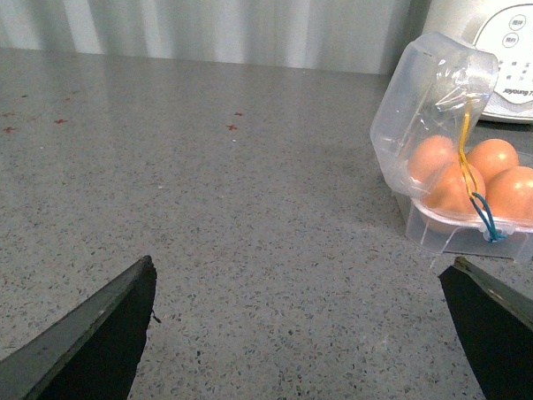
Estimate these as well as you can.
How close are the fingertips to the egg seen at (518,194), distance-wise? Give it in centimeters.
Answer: 21.1cm
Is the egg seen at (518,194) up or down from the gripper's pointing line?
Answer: down
